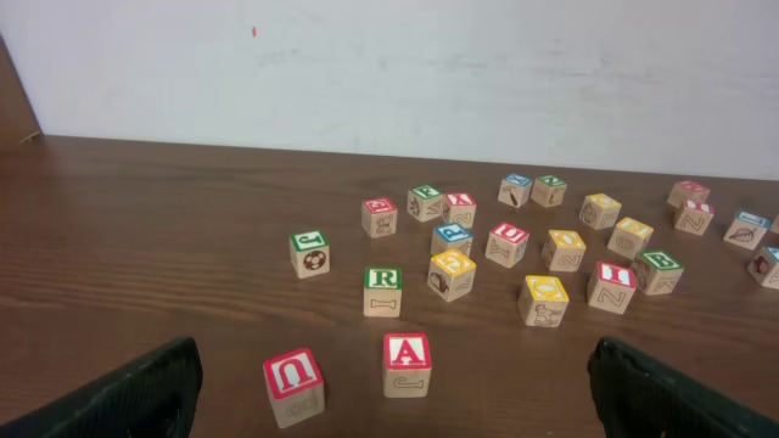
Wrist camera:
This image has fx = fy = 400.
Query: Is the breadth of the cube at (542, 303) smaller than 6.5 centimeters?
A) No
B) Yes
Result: B
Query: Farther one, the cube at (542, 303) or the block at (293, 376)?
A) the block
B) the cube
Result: B
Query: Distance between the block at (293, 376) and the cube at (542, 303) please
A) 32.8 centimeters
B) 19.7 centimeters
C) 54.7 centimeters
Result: B
